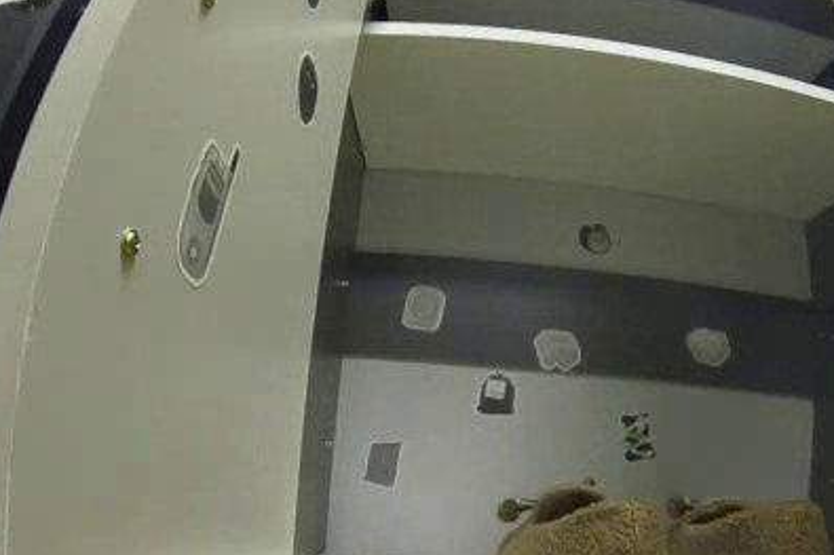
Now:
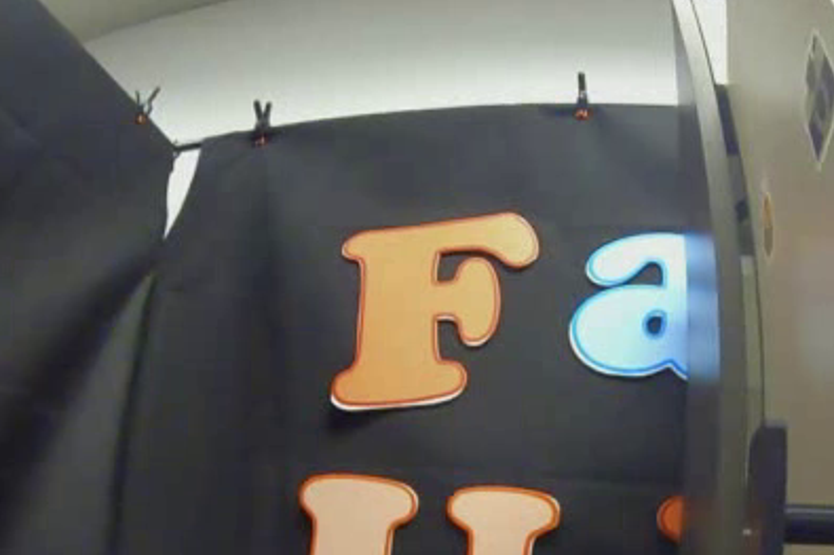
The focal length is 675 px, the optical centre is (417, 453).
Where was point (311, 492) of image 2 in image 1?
hidden
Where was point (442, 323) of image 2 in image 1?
hidden
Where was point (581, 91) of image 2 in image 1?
out of view
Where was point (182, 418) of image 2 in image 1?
out of view
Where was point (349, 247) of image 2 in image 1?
hidden
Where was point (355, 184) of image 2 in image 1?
hidden
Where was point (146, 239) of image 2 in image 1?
out of view
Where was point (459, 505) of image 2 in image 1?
hidden
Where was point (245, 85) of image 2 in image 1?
out of view
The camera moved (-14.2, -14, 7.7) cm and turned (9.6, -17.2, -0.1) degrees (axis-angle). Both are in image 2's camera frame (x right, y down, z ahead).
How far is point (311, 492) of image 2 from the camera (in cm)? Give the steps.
Same point in image 1: hidden, so can't triangulate
Estimated depth ≈ 89.1 cm
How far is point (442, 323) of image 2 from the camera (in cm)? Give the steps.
Same point in image 1: hidden, so can't triangulate
Estimated depth ≈ 88.3 cm
